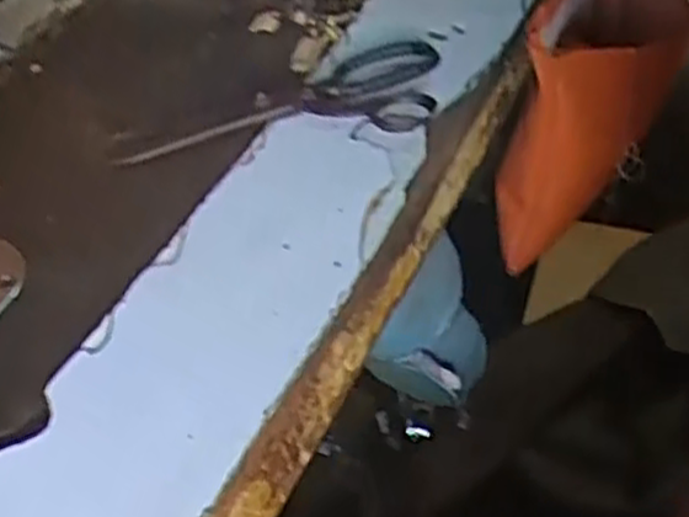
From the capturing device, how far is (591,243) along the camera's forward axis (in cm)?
104.3

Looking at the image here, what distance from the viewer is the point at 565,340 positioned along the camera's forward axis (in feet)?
2.98

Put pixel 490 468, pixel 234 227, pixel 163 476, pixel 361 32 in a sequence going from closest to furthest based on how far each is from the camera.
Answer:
pixel 163 476, pixel 234 227, pixel 361 32, pixel 490 468

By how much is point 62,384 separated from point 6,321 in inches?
2.61

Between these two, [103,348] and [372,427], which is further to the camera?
[372,427]

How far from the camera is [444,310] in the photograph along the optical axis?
61.1cm

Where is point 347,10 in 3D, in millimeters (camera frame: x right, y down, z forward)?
(2, -155, 581)

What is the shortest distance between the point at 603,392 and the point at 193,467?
571 millimetres

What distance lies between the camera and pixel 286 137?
505mm

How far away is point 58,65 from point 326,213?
0.25 meters

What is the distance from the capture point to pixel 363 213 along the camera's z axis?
45.9cm

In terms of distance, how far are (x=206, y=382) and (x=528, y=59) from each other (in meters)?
0.30

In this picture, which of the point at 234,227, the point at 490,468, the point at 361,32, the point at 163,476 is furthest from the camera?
the point at 490,468

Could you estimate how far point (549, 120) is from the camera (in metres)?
0.65

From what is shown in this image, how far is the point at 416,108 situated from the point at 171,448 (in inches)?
9.12

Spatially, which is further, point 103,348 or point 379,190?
point 379,190

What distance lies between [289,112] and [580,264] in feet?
2.13

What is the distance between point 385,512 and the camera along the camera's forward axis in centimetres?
109.7

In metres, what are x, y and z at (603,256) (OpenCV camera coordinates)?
(0.293, -0.002, 1.066)

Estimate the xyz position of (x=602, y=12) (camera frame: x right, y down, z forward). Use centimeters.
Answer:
(17.9, -17.0, 65.4)

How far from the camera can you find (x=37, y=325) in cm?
44.6

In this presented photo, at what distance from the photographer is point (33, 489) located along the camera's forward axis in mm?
361

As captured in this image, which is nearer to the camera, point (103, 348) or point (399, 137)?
point (103, 348)
